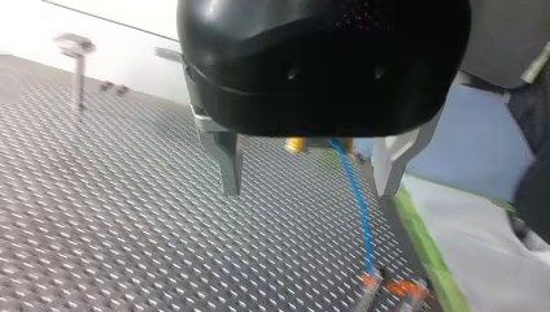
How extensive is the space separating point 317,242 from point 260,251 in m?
0.09

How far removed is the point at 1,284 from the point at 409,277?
43.5 centimetres

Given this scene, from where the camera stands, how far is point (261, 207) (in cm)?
54.6

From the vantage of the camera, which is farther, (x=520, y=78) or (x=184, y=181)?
(x=520, y=78)

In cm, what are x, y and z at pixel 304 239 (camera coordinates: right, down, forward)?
(3.2, 9.2, 50.8)

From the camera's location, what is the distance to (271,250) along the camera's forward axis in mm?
467

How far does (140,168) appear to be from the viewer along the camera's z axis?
539mm

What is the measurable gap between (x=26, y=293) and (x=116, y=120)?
38.2cm

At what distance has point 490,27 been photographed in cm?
117.9

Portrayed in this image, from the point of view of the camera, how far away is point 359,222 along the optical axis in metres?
0.59

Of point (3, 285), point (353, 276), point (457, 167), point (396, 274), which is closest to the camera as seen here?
point (3, 285)

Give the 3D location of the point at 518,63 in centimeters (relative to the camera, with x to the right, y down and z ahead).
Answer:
(71.4, -31.4, 118.3)

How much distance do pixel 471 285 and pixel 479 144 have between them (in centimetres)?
67.4

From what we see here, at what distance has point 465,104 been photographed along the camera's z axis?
1.21m

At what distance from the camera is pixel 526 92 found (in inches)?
48.00

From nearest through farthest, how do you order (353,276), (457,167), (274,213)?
1. (353,276)
2. (274,213)
3. (457,167)

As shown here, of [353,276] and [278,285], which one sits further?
[353,276]

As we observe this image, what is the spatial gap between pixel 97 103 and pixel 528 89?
1209 mm

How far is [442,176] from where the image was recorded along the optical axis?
97.9cm

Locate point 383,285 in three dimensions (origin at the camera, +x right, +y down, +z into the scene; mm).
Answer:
(52, 58, 198)

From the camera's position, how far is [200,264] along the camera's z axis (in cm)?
40.9

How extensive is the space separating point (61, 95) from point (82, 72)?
0.08 meters

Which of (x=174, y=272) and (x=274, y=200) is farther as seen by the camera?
(x=274, y=200)
